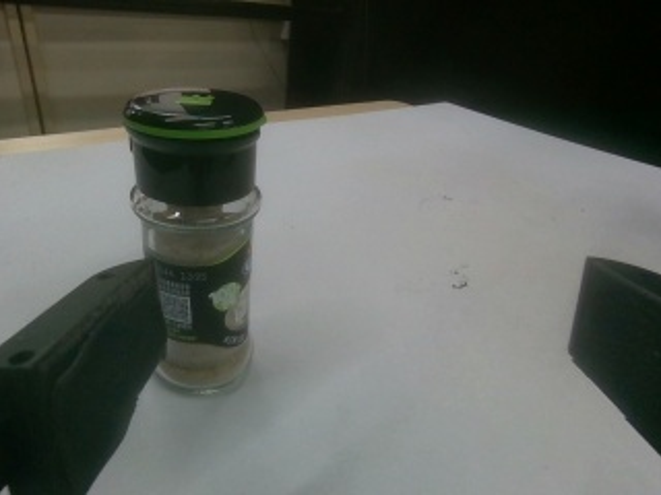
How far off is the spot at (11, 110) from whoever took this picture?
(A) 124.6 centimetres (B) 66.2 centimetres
(A) 124.6 centimetres

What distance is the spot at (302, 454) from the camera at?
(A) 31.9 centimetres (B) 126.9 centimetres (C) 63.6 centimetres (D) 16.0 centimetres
(D) 16.0 centimetres

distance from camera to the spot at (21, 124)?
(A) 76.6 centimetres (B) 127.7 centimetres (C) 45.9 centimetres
(B) 127.7 centimetres

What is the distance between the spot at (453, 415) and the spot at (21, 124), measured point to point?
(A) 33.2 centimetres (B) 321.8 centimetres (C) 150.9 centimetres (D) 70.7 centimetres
(C) 150.9 centimetres

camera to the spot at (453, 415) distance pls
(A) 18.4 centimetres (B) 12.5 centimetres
(A) 18.4 centimetres

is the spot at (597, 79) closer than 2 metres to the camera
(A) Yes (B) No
(A) Yes

